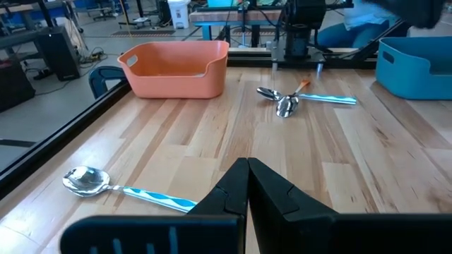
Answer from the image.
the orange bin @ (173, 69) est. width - 19 centimeters
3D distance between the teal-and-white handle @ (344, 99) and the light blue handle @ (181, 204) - 33 centimeters
